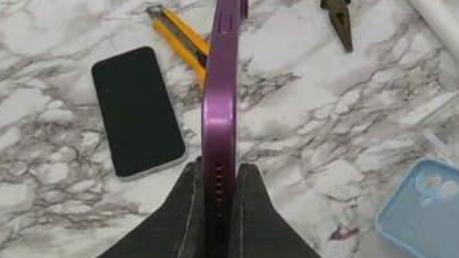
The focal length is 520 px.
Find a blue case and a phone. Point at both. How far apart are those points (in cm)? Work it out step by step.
Blue case: at (454, 218), depth ~ 38.7 cm
Phone: at (140, 119), depth ~ 50.9 cm
Offset in the image plane ~ 27.0 cm
Depth offset = 50.9 - 38.7 = 12.2 cm
Total distance = sqrt(offset in the image plane**2 + depth offset**2) = sqrt(27.0**2 + 12.2**2) = 29.6 cm
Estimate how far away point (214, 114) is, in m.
0.112
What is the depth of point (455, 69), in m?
0.523
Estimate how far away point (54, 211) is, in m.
0.472
